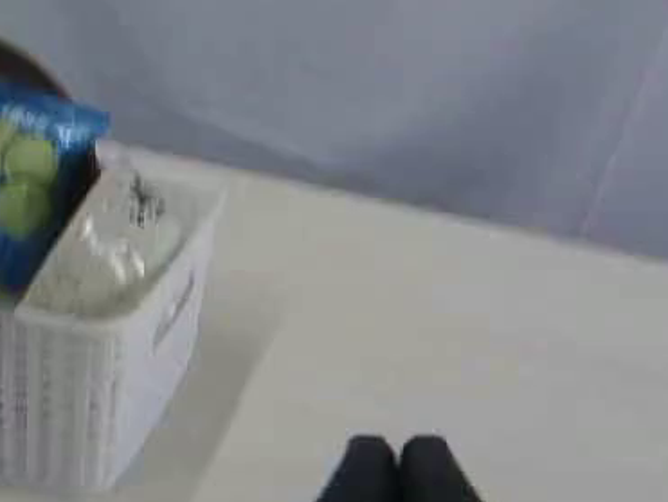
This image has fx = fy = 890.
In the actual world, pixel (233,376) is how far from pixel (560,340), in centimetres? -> Looks like 20.2 centimetres.
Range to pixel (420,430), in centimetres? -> Close to 43.7 centimetres.
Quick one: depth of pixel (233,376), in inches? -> Approximately 17.9 inches.
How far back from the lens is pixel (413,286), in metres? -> Pixel (413,286) sits about 0.558 metres away.
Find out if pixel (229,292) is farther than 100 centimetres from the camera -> no
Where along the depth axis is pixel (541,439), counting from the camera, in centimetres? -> Roughly 44.4 centimetres from the viewpoint.
